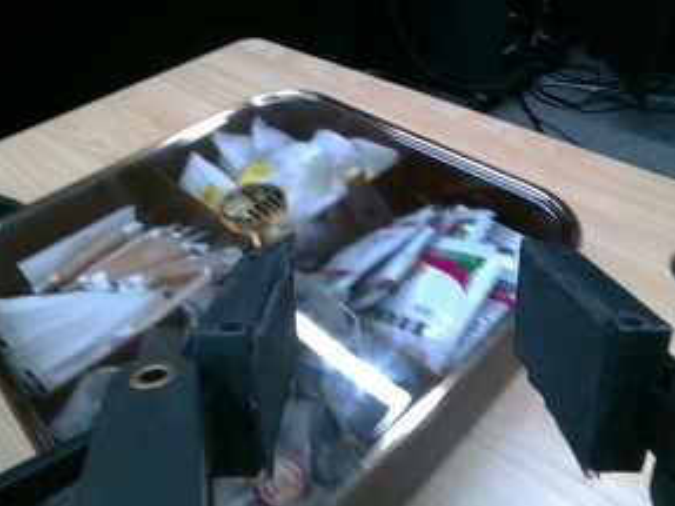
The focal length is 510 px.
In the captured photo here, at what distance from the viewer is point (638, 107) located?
5.454 ft

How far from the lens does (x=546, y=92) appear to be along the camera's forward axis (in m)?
1.782

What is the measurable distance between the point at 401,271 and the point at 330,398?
7.7 centimetres

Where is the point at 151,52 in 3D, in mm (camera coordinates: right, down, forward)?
(-417, -452, 1163)

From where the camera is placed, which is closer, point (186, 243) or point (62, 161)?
point (186, 243)

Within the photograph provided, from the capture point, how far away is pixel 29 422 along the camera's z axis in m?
0.199

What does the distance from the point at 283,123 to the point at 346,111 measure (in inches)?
2.17

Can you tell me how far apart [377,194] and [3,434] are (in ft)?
0.783

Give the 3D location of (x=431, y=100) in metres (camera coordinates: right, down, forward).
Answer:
(0.091, -0.147, 0.485)

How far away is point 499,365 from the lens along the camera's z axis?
22.9 cm

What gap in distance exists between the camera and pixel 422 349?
0.768 ft

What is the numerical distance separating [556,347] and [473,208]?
0.236 meters

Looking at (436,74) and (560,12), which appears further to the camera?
(560,12)

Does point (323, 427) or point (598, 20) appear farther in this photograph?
point (598, 20)

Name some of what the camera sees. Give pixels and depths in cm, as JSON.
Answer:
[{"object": "packets", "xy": [431, 278], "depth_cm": 25.9}]

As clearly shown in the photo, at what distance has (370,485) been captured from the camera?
0.580 feet

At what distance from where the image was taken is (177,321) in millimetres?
247

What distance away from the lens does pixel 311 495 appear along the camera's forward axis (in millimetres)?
179
